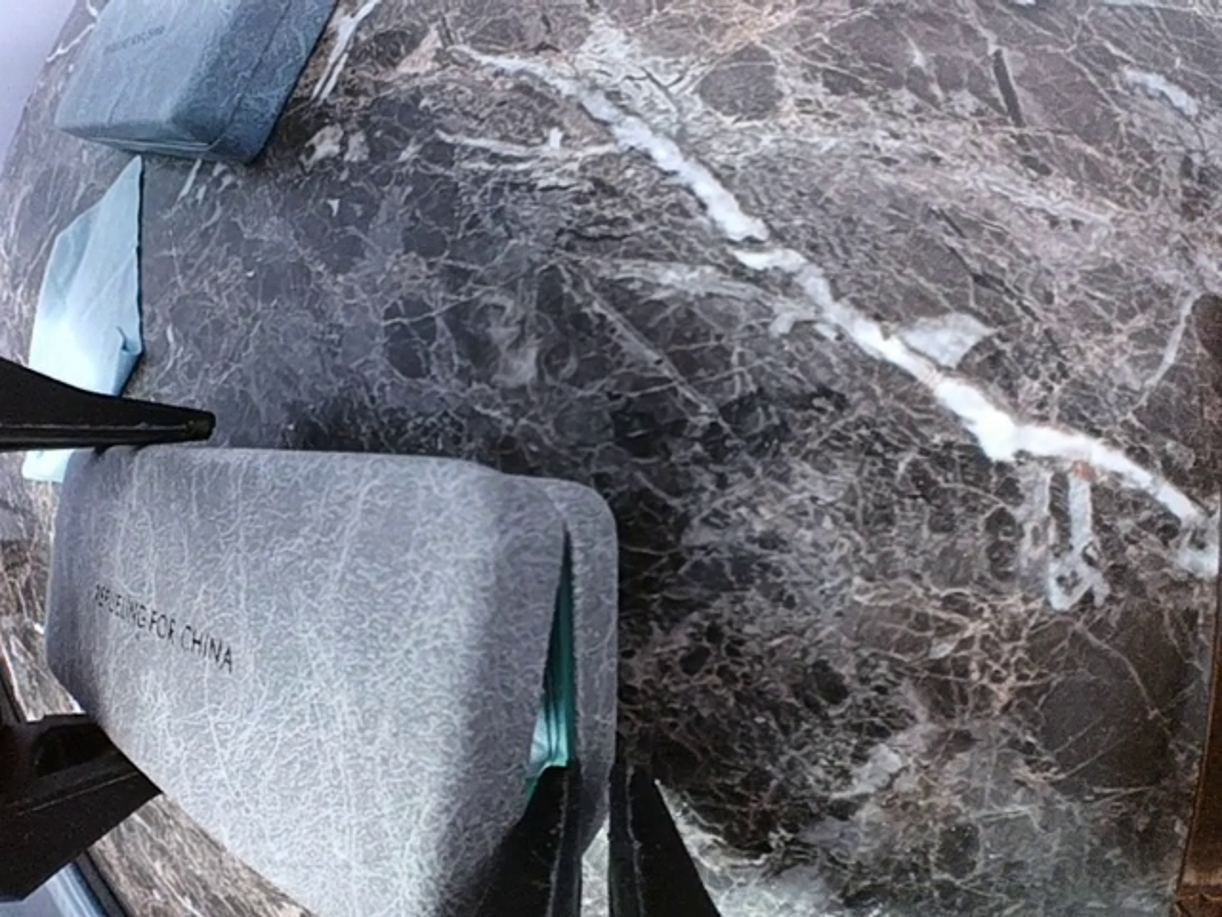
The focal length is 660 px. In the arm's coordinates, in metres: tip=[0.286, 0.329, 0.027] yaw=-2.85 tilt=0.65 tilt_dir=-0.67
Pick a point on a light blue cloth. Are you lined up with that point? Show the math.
Light blue cloth: pixel (86, 344)
Going straight down, the gripper lands at: (595, 792)
Offset right in the picture ≈ -0.232 m
Offset up in the picture ≈ 0.109 m
Picture right, in the arm's axes = (cos(yaw), sin(yaw)) = (cos(-2.85), sin(-2.85)) = (-0.958, -0.287)
Picture up, in the arm's axes = (-sin(yaw), cos(yaw)) = (0.287, -0.958)
Move = offset right × picture right + offset up × picture up = -0.232 × (-0.958, -0.287) + 0.109 × (0.287, -0.958) = (0.254, -0.038) m
Target = tip + move = (0.286, 0.329) + (0.254, -0.038) = (0.540, 0.291) m
Length of the move = √(0.254² + (-0.038)²) = 0.257 m
Lined up (within 0.02 m)? 0.257 ≥ 0.02, so no
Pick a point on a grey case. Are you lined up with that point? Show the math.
Grey case: pixel (302, 635)
Going straight down, the gripper lands at: (595, 792)
Offset right in the picture ≈ -0.030 m
Offset up in the picture ≈ 0.028 m
Picture right, in the arm's axes = (cos(yaw), sin(yaw)) = (cos(-2.85), sin(-2.85)) = (-0.958, -0.287)
Picture up, in the arm's axes = (-sin(yaw), cos(yaw)) = (0.287, -0.958)
Move = offset right × picture right + offset up × picture up = -0.030 × (-0.958, -0.287) + 0.028 × (0.287, -0.958) = (0.037, -0.018) m
Target = tip + move = (0.286, 0.329) + (0.037, -0.018) = (0.323, 0.311) m
Length of the move = √(0.037² + (-0.018)²) = 0.041 m
Lined up (within 0.02 m)? 0.041 ≥ 0.02, so no
